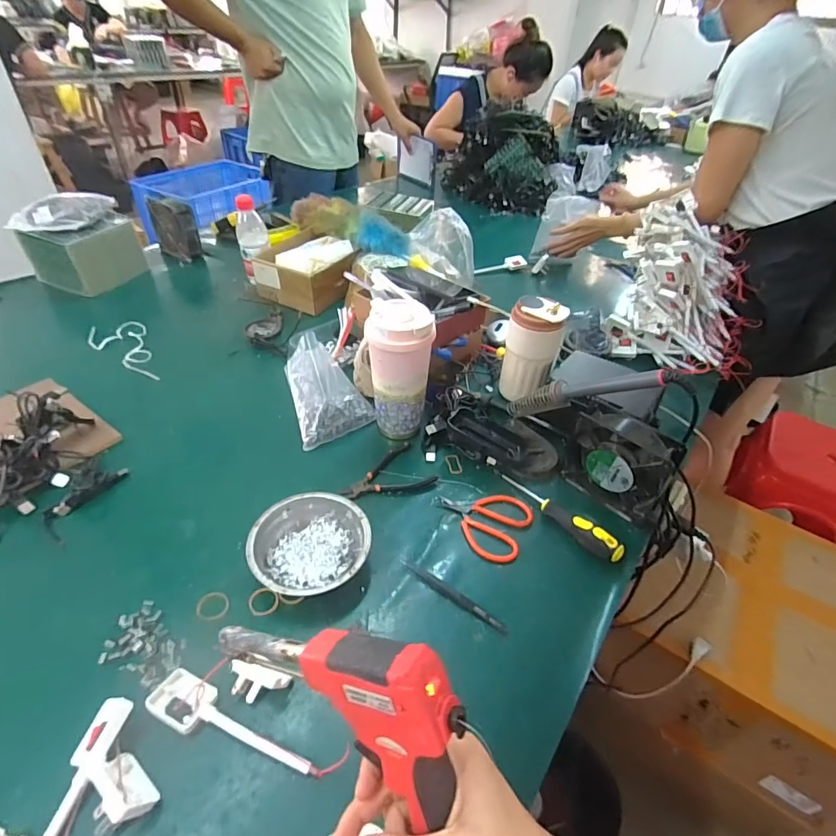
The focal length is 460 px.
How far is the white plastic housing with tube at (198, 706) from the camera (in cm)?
39.6
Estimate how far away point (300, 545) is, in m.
0.499
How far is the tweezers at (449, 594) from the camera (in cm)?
50.5
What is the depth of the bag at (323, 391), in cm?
69.7
